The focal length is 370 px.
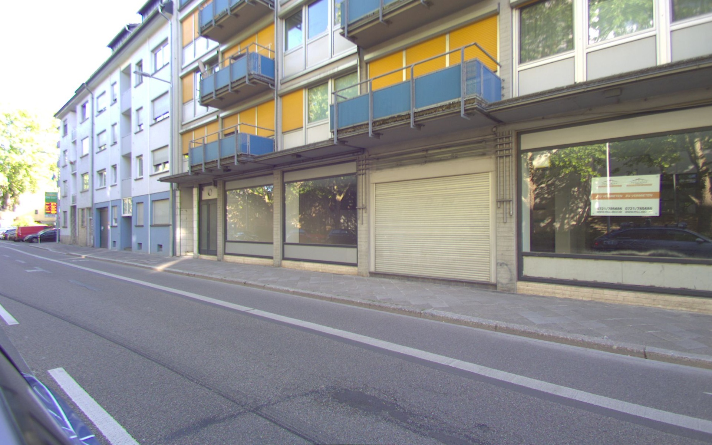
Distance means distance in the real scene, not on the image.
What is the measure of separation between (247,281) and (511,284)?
6971 mm

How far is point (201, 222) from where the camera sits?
673 inches

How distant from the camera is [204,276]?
39.4 ft

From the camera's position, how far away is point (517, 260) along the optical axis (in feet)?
25.5

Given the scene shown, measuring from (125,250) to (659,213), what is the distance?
27.2 m

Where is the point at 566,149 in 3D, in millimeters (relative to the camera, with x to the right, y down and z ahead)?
(4407, -1429, 7536)

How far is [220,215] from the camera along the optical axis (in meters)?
15.8

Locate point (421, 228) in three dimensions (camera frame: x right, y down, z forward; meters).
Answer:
(1.80, 0.19, 9.38)

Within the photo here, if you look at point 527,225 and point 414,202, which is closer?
point 527,225

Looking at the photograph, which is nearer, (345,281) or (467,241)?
(467,241)

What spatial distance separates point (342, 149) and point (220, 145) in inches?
207

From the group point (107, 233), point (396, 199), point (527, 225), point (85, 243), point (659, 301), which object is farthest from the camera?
point (85, 243)

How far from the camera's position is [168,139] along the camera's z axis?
63.4 feet

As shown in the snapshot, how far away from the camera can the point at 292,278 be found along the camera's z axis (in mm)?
10595

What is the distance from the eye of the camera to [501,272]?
26.2 ft

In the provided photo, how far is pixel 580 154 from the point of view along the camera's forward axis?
811 centimetres

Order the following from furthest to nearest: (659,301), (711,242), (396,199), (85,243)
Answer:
(85,243) > (711,242) > (396,199) > (659,301)

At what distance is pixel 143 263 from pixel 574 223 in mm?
17187

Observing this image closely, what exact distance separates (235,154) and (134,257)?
11.5 metres

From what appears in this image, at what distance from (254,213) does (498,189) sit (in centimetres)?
1176

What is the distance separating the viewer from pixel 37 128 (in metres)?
75.3

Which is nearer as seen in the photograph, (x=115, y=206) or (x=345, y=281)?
(x=345, y=281)

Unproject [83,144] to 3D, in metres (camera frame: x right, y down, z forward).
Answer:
(-22.46, -6.33, 31.20)
